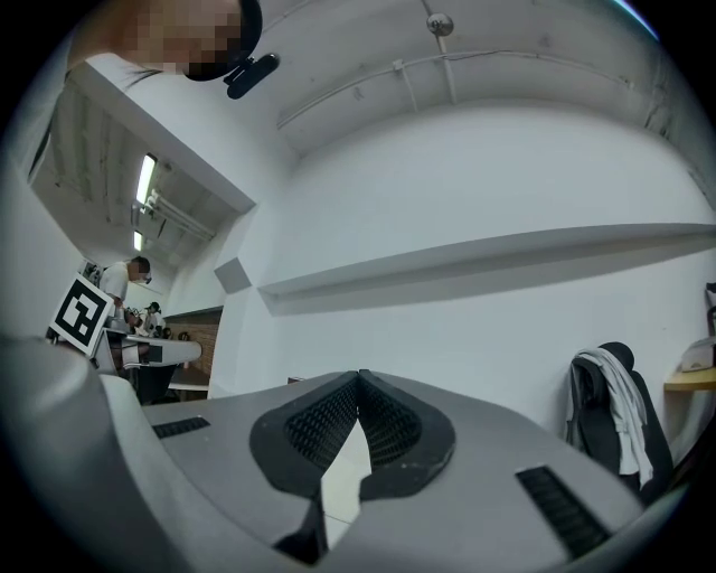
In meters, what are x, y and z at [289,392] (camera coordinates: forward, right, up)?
(0.079, -0.038, -0.057)

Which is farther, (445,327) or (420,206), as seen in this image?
(420,206)

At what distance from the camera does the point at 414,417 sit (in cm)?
5.9

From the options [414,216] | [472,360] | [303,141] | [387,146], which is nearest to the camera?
[472,360]

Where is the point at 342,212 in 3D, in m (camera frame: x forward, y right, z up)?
(0.869, -0.086, 0.406)

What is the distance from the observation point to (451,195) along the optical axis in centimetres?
62.0

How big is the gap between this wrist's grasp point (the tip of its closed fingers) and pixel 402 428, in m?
0.052

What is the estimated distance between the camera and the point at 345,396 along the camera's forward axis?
0.092 metres

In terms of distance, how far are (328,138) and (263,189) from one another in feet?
3.096

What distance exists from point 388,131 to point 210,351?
2.628 meters

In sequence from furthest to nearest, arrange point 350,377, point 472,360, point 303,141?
1. point 303,141
2. point 472,360
3. point 350,377

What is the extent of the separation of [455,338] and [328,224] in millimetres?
813

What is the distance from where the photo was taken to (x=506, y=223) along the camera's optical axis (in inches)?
18.76

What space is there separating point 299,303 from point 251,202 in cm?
91.5

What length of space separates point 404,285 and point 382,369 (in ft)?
1.211

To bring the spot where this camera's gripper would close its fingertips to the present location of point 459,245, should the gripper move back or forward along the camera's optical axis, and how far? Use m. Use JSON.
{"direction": "forward", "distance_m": 0.443}

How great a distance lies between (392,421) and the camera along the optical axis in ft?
0.235

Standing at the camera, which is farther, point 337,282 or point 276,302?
point 276,302

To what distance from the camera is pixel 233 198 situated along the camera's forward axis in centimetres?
105.5

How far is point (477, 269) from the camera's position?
61.8 cm

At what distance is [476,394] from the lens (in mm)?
464

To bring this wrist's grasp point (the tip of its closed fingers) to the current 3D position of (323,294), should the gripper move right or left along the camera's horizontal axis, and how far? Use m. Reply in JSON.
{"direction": "left", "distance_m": 0.185}

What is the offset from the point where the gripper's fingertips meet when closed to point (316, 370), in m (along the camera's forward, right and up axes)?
(0.660, -0.203, -0.359)

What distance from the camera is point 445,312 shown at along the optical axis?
2.029 feet

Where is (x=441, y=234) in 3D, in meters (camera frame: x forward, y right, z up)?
(0.576, 0.305, 0.194)

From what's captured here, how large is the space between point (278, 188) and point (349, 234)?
43.54 inches

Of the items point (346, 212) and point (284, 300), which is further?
point (284, 300)
